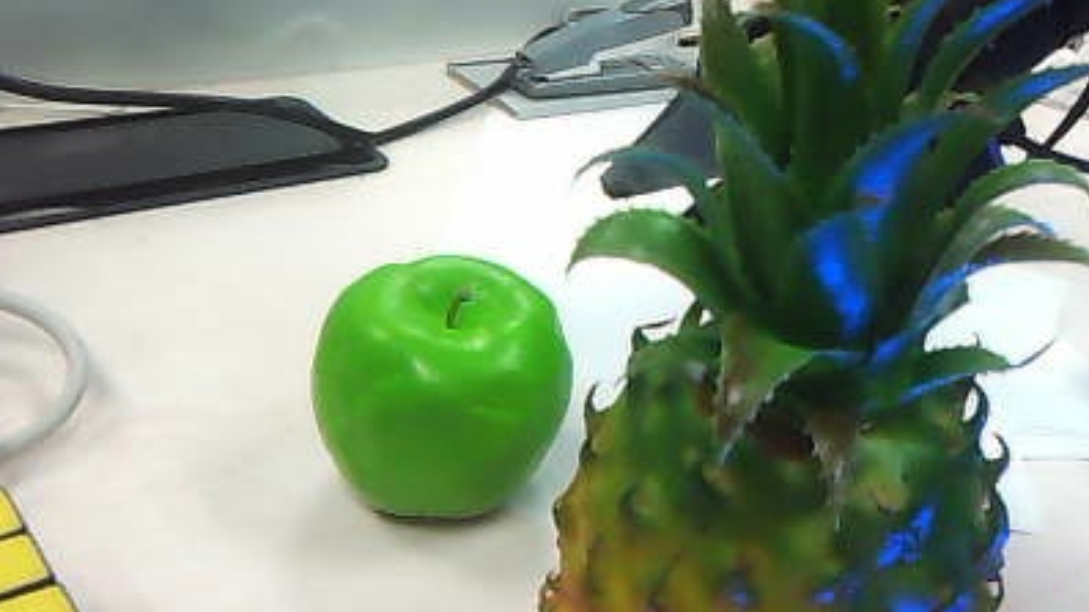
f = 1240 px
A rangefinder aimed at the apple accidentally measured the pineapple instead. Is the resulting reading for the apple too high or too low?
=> too low
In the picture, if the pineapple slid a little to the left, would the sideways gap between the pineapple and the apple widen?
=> no
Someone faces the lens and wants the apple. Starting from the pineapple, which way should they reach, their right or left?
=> right
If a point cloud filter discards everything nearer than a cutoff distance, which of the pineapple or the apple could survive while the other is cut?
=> the apple
